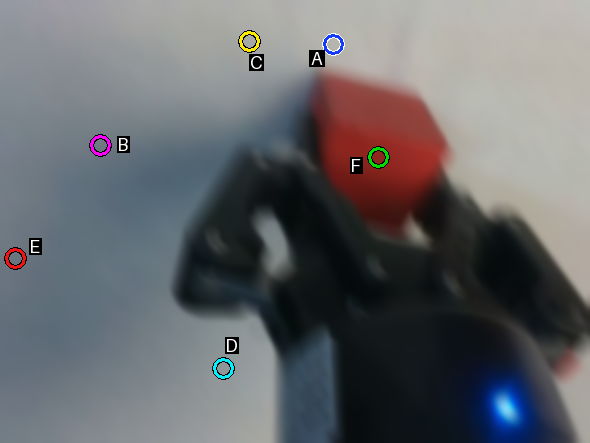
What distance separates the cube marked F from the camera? Approx. 8.6 in.
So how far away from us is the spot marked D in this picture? Approx. 15.1 in.
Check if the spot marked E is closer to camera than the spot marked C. No.
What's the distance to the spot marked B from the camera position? Approx. 10.6 in.
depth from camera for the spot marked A Approx. 9.9 in.
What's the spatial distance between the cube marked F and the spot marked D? Approx. 8.7 in.
